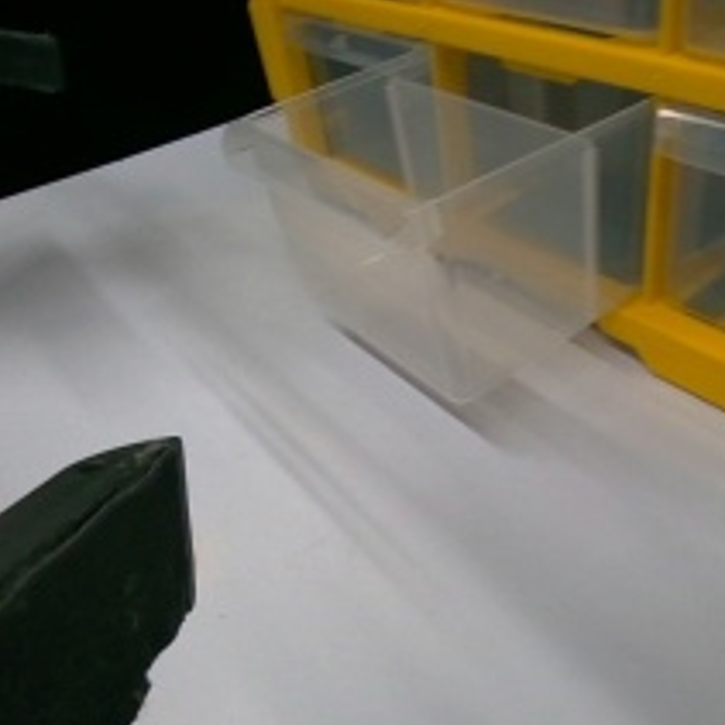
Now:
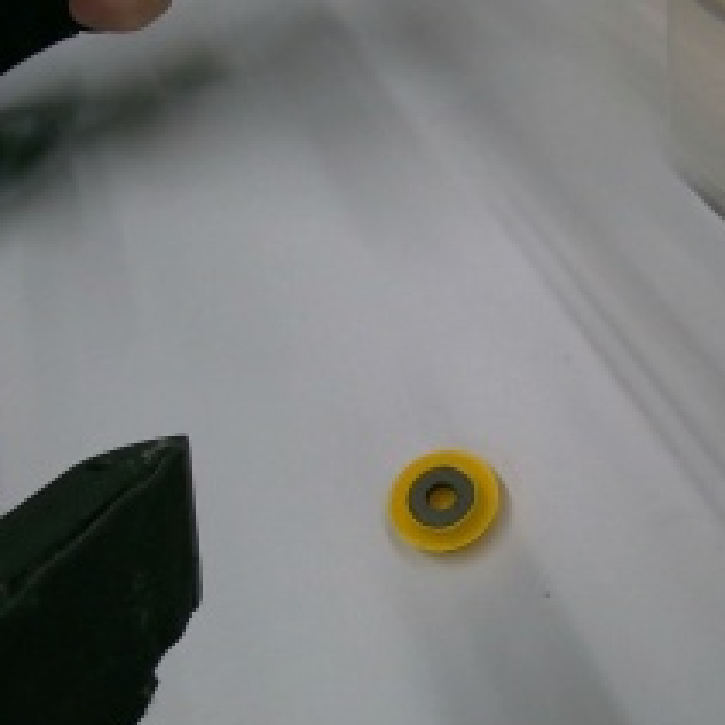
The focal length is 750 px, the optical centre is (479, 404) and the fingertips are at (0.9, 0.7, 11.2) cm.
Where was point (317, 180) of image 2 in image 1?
[41, 365]
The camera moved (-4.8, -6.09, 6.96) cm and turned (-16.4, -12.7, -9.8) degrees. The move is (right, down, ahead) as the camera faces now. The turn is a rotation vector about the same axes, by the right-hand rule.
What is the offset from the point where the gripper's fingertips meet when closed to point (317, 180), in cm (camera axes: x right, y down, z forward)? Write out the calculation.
Match in image 1: (41, 365)
Lens distortion: small
Without the rotation = (41, 365) rotated by (16.4, 12.7, 9.8) degrees = (250, 95)
Disparity in y = 95 - 180 = -85 px
Pixels from centre = 95 - 404 = -309 px
Depth = (focal length * move down - pixels from centre * move ahead) / disparity = (750 * (-6.09) - (-309) * 6.96) / (-85) = (-4567.5 - (-2150.64)) / (-85) = -2416.86 / (-85) = 28.4 cm
Right of the camera = (x - centre x) * depth / focal length = (317 - 479) * 28.4 / 750 = -6.1 cm
Down from the camera = (y - centre y) * depth / focal length = (180 - 404) * 28.4 / 750 = -8.5 cm
Offset = (right, down, depth) - fingertips = (-6.1, -8.5, 28.4) - (0.9, 0.7, 11.2) = (-7.0, -9.2, 17.2) cm
Would closing now pinch that exact spot? no
